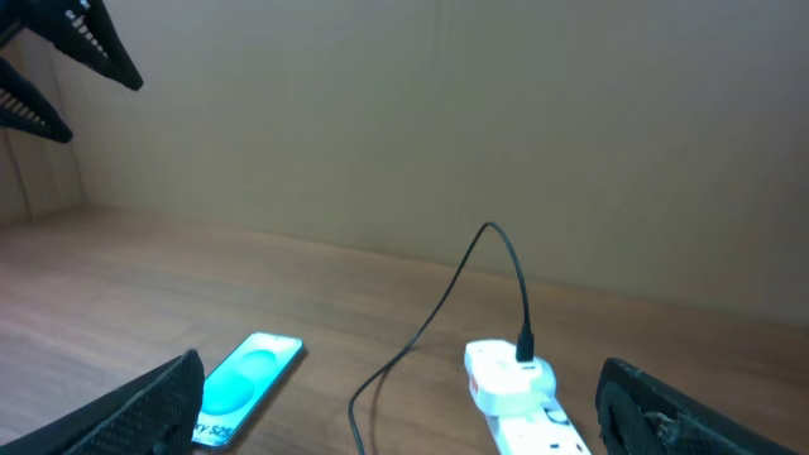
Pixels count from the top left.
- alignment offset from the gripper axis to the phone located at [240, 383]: 6.1 inches left / 9.1 inches down
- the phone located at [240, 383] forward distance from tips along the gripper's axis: 8.8 inches
